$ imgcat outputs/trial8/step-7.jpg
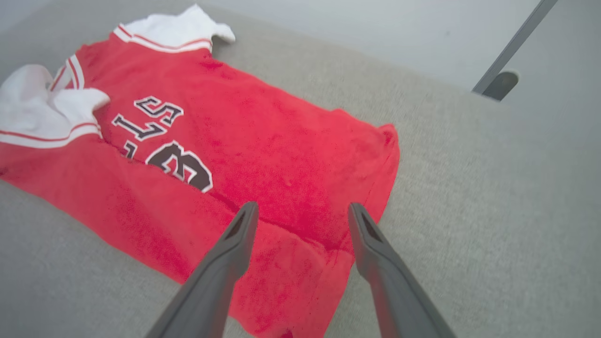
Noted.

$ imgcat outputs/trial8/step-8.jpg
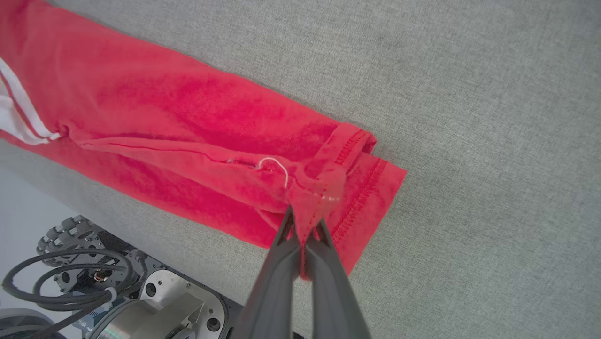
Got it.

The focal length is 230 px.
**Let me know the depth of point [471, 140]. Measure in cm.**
around 14.6 centimeters

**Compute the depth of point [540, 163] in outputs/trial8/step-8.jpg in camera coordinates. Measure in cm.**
around 14.1 centimeters

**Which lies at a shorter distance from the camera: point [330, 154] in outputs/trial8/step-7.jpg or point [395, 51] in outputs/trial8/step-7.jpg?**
point [330, 154] in outputs/trial8/step-7.jpg

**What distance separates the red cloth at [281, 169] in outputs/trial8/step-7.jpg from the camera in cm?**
around 21.8 centimeters

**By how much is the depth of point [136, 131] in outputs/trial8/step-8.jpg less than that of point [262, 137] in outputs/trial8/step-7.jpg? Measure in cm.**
6.4 centimeters

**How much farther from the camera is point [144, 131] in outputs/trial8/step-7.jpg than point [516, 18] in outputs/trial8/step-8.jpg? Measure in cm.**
10.2 centimeters

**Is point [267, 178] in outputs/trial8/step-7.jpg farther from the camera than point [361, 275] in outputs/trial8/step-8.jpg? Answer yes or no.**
yes

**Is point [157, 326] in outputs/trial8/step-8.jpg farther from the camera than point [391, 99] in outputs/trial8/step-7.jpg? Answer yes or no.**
yes

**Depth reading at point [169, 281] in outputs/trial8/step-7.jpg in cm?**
around 19.1 centimeters

